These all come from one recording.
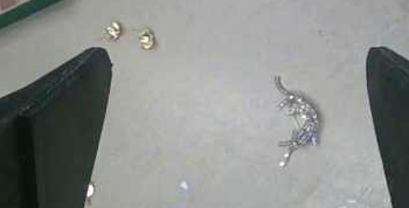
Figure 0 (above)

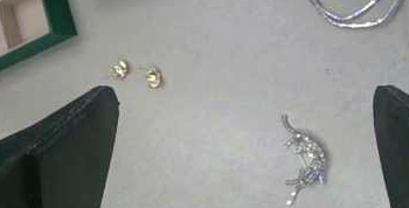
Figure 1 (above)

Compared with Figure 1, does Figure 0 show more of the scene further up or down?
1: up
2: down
2
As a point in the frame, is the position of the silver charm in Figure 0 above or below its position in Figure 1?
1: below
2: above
2
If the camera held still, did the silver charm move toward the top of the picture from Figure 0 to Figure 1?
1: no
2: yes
1
